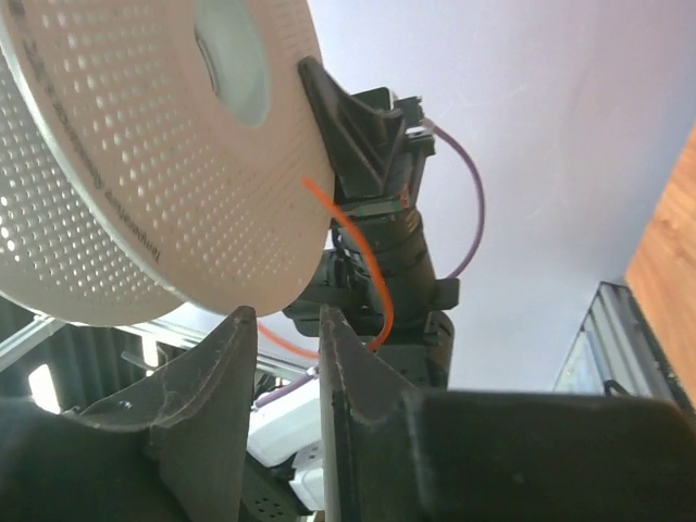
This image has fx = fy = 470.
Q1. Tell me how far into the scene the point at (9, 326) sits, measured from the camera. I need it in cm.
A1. About 218.7 cm.

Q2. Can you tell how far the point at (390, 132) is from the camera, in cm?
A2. About 30.2 cm.

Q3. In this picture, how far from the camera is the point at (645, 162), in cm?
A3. About 57.2 cm.

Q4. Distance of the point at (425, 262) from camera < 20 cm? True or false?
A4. False.

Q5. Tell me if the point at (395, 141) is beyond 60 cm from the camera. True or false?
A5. False.

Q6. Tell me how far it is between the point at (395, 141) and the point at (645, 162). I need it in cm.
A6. About 41.9 cm.

